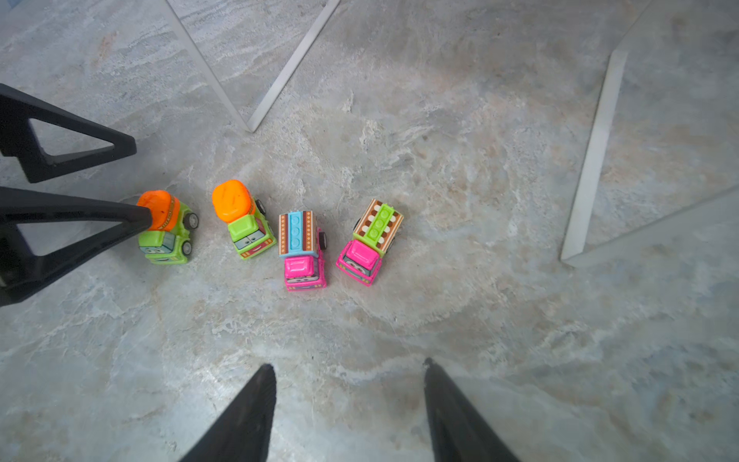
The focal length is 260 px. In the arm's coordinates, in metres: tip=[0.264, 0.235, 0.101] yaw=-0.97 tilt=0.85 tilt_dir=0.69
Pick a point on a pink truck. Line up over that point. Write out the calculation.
Pink truck: at (301, 236)
Where the gripper would land: (360, 359)
Offset right in the picture ≈ -0.037 m
Offset up in the picture ≈ 0.074 m
Picture right, in the arm's axes = (cos(yaw), sin(yaw)) = (cos(-0.97), sin(-0.97)) = (0.565, -0.825)
Picture up, in the arm's axes = (-sin(yaw), cos(yaw)) = (0.825, 0.565)
Move = offset right × picture right + offset up × picture up = -0.037 × (0.565, -0.825) + 0.074 × (0.825, 0.565) = (0.040, 0.072) m
Target = tip + move = (0.264, 0.235) + (0.040, 0.072) = (0.304, 0.307) m
Length of the move = √(0.040² + 0.072²) = 0.082 m
Already lined up (within 0.02 m)? 0.082 ≥ 0.02, so no
